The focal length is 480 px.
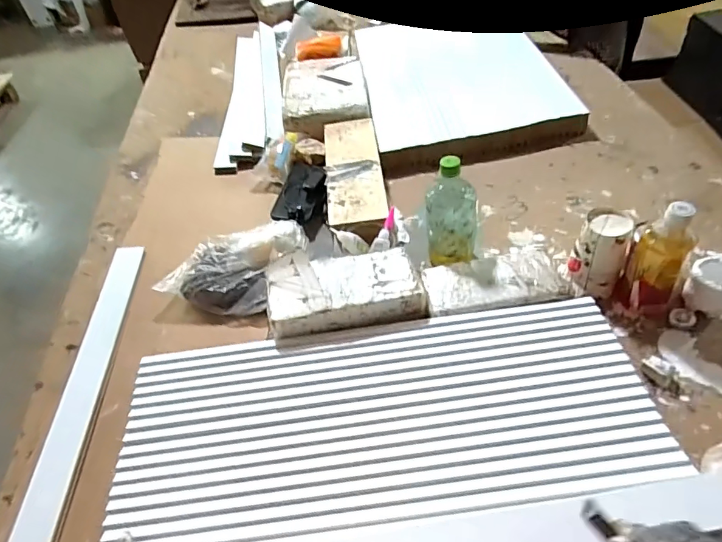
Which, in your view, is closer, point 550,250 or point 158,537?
point 158,537

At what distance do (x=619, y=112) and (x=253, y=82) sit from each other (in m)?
0.94

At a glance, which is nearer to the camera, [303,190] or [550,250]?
[550,250]

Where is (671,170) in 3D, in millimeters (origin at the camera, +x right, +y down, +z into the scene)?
(615, -199, 941)

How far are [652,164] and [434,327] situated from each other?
62.6 centimetres

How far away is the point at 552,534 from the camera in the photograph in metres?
0.48

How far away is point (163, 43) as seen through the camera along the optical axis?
1.74 meters

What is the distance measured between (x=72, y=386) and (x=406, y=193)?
0.71m

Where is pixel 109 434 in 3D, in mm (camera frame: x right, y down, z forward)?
(-357, 232, 673)

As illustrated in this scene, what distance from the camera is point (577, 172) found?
3.216ft

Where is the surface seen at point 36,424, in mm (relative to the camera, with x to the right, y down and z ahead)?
(-465, 220, 682)

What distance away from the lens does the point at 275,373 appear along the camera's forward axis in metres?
0.68

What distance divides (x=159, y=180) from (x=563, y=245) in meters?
0.87

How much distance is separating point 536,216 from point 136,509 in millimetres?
799

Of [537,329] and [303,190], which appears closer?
[537,329]

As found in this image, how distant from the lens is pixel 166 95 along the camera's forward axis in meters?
1.39

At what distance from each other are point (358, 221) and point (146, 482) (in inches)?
20.08

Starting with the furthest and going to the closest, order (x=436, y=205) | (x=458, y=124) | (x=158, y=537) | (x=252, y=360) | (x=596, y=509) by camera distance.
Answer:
(x=458, y=124) > (x=436, y=205) > (x=252, y=360) > (x=158, y=537) > (x=596, y=509)

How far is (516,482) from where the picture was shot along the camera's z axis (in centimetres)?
55.6

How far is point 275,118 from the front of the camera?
3.967ft

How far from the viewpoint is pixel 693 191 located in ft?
2.92

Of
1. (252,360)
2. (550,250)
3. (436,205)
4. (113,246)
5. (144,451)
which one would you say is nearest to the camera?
(144,451)

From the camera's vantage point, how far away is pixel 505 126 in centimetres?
104.4
